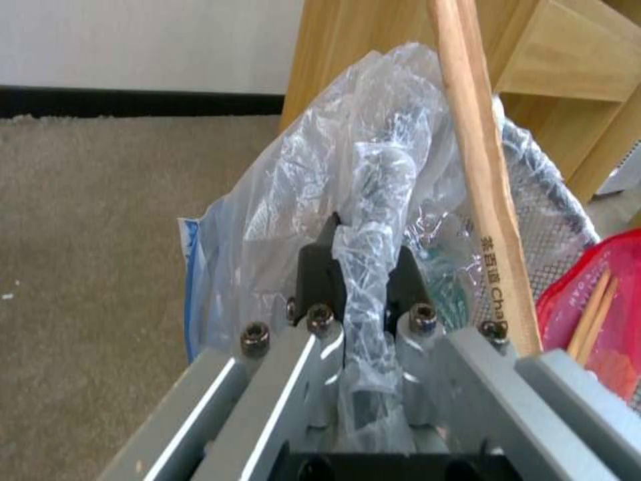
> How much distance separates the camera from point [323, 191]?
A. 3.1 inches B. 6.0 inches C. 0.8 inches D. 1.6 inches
B
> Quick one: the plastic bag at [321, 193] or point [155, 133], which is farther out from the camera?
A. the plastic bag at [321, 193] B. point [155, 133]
B
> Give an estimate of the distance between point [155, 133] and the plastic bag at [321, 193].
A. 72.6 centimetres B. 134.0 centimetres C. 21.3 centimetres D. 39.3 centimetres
A
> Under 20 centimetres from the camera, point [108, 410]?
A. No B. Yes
A
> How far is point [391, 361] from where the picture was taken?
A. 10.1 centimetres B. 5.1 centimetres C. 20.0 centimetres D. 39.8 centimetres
A
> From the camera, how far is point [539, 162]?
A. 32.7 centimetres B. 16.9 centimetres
B
